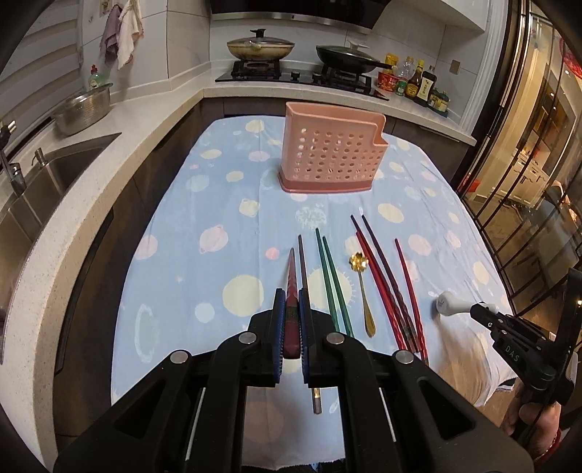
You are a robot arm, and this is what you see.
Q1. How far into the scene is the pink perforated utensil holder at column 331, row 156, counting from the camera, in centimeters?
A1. The camera is 34.3 cm from the pink perforated utensil holder at column 331, row 156.

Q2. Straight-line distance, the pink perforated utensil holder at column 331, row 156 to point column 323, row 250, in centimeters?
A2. Looks like 15.3 cm.

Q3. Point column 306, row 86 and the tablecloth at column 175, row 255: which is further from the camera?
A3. The more distant is point column 306, row 86.

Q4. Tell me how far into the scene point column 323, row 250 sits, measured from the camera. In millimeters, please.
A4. 315 mm from the camera.

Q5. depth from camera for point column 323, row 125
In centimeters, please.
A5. Roughly 29.6 cm.

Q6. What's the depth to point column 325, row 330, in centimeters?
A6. Depth: 8.8 cm.

